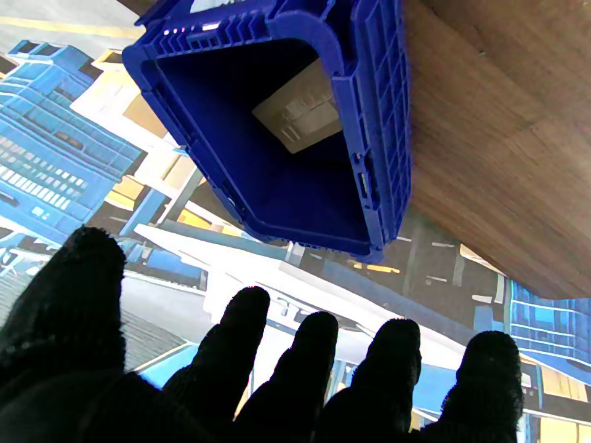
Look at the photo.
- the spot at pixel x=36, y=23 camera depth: 43.9cm
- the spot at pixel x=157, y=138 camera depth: 43.4cm
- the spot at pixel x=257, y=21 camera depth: 20.6cm
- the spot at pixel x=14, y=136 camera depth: 34.7cm
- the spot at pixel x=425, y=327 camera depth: 48.9cm
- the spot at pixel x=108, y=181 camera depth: 38.0cm
